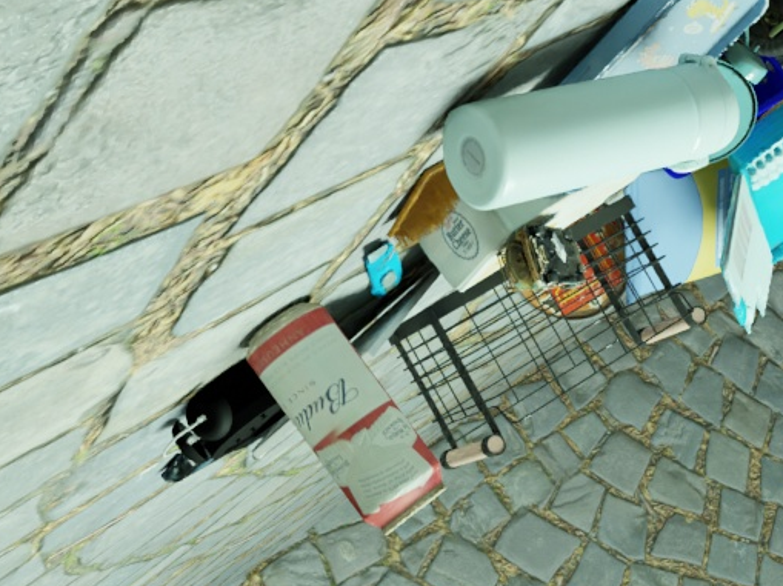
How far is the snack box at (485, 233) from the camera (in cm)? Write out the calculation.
Edge pixels: (451, 287), (625, 182)
True size across the view ~ 16.1 cm
Size in the image = sqrt((625 - 451)**2 + (287 - 182)**2) = 203 px
Focal length ~ 1410 px
Depth = focal length * true size / size in the image = 1410 * 16.1 / 203 = 111.8 cm
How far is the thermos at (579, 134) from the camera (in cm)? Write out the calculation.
Edge pixels: (444, 164), (752, 100)
True size across the view ~ 20.0 cm
Size in the image = sqrt((752 - 444)**2 + (164 - 100)**2) = 315 px
Depth = focal length * true size / size in the image = 1410 * 20.0 / 315 = 89.5 cm
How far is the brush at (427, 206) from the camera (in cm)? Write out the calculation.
Edge pixels: (447, 174), (397, 247)
True size across the view ~ 6.2 cm
Size in the image = sqrt((447 - 397)**2 + (247 - 174)**2) = 88 px
Depth = focal length * true size / size in the image = 1410 * 6.2 / 88 = 99.3 cm
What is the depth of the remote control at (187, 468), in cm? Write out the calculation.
Edge pixels: (160, 470), (265, 442)
True size across the view ~ 9.8 cm
Size in the image = sqrt((265 - 160)**2 + (470 - 442)**2) = 109 px
Depth = focal length * true size / size in the image = 1410 * 9.8 / 109 = 126.8 cm
